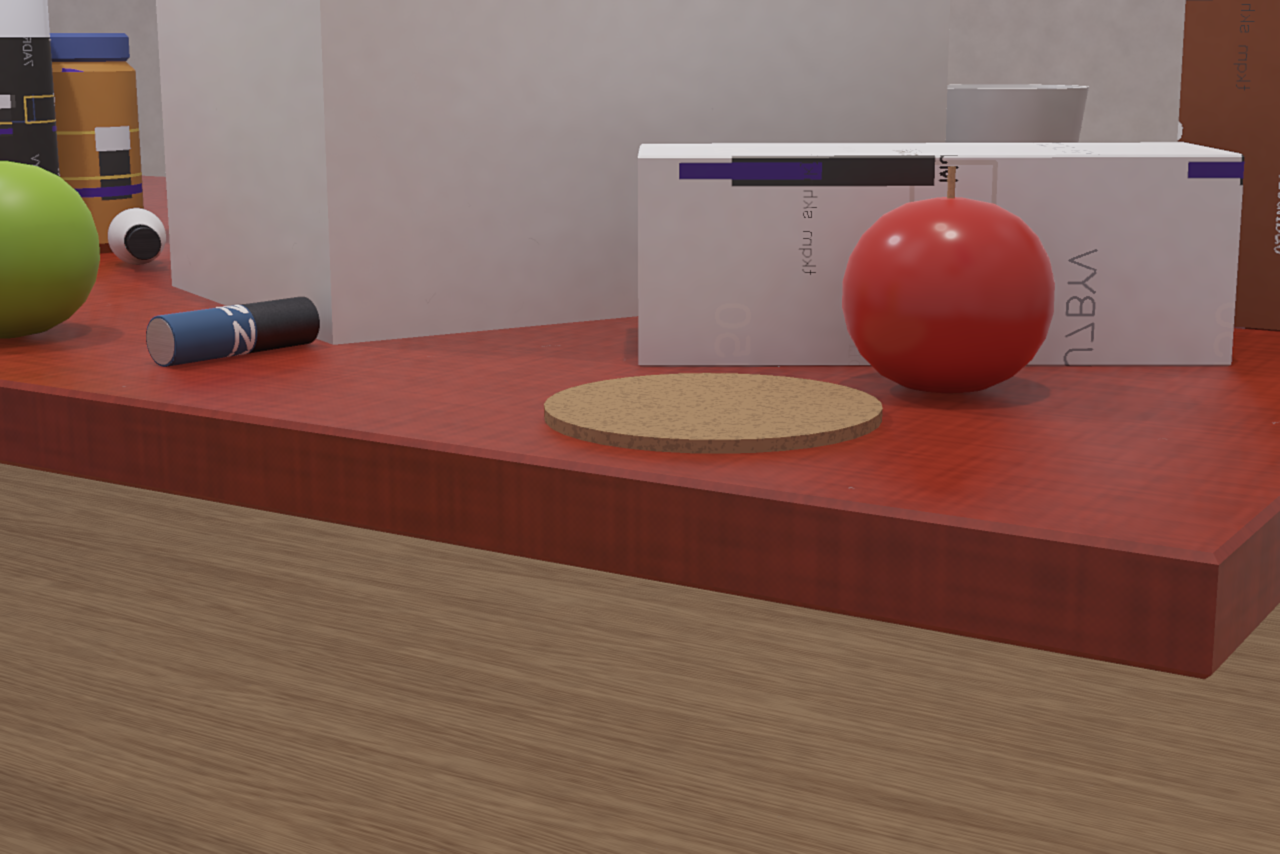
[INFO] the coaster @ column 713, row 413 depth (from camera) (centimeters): 54.4
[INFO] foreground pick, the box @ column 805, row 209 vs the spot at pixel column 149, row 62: box @ column 805, row 209
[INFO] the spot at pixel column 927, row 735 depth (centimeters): 267.7
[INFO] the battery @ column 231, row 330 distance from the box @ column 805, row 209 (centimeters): 21.0
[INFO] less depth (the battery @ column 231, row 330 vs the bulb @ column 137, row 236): battery
